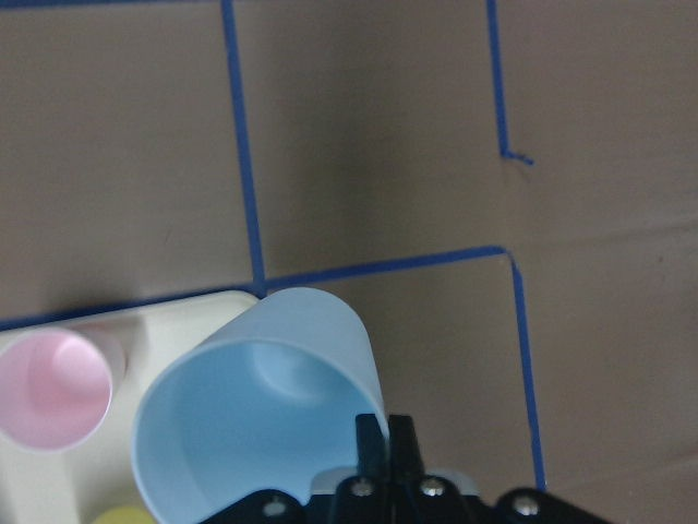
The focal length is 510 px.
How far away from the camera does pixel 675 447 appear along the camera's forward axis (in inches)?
20.47

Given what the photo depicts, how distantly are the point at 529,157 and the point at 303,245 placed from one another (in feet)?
0.759

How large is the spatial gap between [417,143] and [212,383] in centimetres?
33.2

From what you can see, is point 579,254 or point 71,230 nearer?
point 71,230

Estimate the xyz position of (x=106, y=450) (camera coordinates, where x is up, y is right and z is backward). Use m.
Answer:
(-0.150, -0.198, -0.408)

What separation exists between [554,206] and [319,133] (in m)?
0.237

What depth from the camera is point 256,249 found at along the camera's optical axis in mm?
434

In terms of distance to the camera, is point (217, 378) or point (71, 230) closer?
point (217, 378)

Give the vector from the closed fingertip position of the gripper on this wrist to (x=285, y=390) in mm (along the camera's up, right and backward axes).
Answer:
(3, -41, -59)

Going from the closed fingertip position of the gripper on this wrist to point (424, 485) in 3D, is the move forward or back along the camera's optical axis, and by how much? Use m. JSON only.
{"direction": "back", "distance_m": 0.047}

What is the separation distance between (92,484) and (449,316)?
13.08 inches

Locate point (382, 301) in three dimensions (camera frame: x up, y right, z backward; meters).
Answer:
(-0.034, 0.028, -0.456)

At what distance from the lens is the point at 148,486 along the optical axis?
0.144 meters

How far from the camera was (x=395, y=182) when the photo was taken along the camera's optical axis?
0.457 meters

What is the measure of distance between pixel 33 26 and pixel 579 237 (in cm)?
51.0

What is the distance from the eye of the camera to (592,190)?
0.496 m

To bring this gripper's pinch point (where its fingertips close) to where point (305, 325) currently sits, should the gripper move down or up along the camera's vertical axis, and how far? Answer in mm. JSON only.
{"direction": "up", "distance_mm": 37}

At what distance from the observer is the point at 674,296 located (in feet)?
1.696

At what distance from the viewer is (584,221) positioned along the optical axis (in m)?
0.495

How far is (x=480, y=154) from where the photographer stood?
47.2cm

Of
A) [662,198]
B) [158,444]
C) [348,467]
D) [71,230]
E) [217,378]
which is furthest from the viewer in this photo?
[662,198]

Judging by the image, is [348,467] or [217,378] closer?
[348,467]

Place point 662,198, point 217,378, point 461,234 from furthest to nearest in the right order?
point 662,198 → point 461,234 → point 217,378

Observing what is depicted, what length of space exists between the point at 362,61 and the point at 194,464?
379 mm

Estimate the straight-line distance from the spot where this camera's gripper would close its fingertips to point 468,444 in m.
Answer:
0.347

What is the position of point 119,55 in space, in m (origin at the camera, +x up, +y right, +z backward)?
(0.169, -0.188, -0.409)

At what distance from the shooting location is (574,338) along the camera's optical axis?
49.5cm
